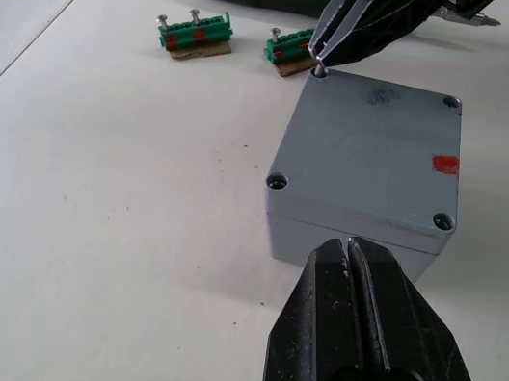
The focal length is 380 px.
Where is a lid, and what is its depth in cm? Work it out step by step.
Pixel: (372, 154)
Endpoints: (283, 139), (457, 178)
Size in pixels = sqrt((457 - 283)**2 + (178 - 139)**2) = 178 px
Physical size ~ 7.0 cm
Depth = focal length * physical size / size in pixels = 380 * 7.0 / 178 = 14.9 cm
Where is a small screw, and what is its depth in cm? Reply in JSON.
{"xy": [318, 72], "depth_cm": 17.3}
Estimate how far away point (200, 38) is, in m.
0.258
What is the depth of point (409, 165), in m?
0.149
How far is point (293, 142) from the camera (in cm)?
15.1
